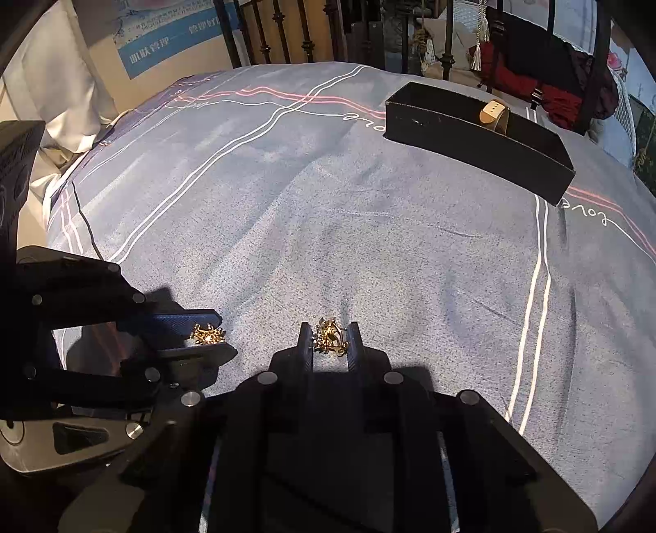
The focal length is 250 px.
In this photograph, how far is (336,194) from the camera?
18.6 centimetres

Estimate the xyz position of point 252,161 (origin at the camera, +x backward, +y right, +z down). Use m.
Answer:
(-0.221, -0.072, -0.100)

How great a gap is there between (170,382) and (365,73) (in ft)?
1.56

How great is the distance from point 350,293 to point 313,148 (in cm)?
15.8

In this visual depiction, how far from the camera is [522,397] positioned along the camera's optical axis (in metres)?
0.09

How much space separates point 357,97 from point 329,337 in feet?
1.01

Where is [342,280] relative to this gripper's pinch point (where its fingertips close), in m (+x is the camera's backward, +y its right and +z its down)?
(-0.014, 0.008, -0.028)

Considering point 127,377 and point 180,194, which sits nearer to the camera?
point 127,377

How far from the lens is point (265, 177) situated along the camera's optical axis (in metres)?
0.20

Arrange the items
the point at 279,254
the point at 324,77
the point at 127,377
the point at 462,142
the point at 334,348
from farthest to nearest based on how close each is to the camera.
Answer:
the point at 324,77 → the point at 462,142 → the point at 279,254 → the point at 334,348 → the point at 127,377

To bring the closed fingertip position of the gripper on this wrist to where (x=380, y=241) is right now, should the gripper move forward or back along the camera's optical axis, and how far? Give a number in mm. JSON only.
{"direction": "forward", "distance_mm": 28}

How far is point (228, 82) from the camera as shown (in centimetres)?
42.3

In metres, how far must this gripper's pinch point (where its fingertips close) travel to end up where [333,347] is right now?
0.008

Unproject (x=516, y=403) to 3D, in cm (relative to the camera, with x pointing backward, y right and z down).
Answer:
(-9.0, 10.0, 7.3)

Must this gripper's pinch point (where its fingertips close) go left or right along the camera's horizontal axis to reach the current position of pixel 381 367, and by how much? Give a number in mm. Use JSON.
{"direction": "right", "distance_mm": 19}

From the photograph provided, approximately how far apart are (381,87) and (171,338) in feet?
1.28

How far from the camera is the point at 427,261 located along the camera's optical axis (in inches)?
5.72

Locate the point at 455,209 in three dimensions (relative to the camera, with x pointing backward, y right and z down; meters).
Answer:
(-0.169, 0.096, -0.042)

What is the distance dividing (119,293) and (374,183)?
0.19 m

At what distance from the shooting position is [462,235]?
154 millimetres

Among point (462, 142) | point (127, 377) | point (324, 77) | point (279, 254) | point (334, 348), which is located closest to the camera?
point (127, 377)

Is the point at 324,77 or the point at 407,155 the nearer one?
the point at 407,155

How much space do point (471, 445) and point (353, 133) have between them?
0.26 metres

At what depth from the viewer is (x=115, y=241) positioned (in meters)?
0.18

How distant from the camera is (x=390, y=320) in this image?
127 mm

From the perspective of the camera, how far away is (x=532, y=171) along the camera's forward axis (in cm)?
16.1
